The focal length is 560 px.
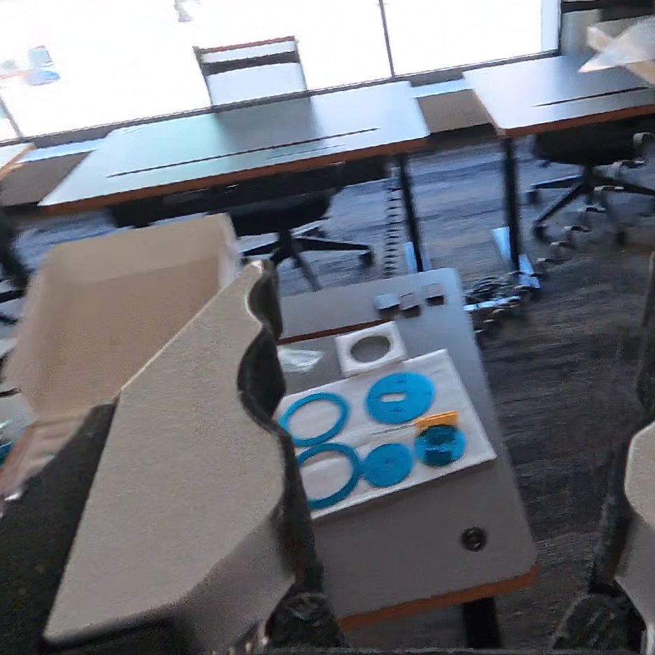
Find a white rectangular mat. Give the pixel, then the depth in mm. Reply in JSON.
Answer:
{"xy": [447, 368], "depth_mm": 1009}

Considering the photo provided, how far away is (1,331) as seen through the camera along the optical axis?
3026 millimetres

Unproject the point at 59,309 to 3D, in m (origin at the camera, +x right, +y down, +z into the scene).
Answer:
(-0.459, -0.038, 1.191)

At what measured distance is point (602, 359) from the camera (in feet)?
6.010

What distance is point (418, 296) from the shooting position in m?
1.215

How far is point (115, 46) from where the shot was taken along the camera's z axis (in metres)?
3.875

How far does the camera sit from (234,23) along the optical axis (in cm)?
372.2

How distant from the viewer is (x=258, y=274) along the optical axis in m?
0.127

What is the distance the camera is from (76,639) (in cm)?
6.8

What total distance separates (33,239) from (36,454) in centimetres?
319.7

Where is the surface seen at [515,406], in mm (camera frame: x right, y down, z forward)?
(641, 263, 1786)

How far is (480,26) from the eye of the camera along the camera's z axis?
3.621m

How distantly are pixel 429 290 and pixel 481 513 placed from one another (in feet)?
1.826
